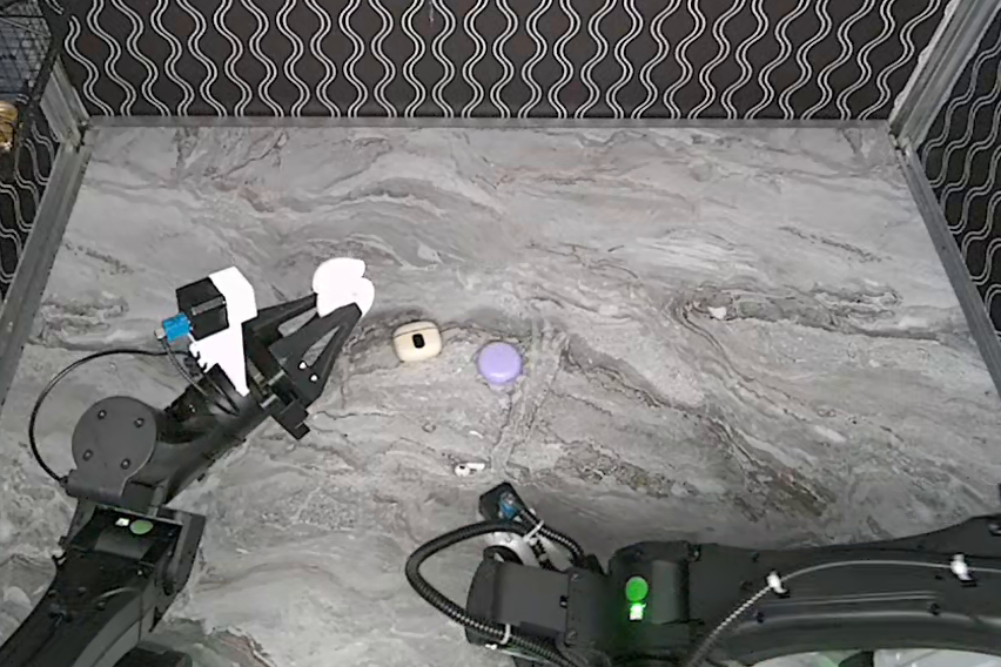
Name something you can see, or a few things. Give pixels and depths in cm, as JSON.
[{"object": "small brass object", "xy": [0, 114], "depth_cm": 83.1}]
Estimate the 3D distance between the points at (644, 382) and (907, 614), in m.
0.519
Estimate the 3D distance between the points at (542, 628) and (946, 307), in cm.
71.9
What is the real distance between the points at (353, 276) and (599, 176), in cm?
56.2
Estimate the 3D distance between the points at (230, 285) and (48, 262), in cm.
58.9
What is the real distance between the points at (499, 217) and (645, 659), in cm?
64.1
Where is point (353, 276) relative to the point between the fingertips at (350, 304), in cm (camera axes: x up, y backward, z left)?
2.3, 0.4, -0.2
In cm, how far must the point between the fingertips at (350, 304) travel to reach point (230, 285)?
11.8
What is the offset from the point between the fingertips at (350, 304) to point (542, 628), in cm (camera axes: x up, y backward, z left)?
-20.1, 12.5, -14.0
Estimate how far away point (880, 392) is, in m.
0.979
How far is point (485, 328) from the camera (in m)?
1.029
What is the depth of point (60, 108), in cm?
122.3
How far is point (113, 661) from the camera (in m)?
0.573
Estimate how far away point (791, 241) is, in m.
1.108
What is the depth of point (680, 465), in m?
0.918
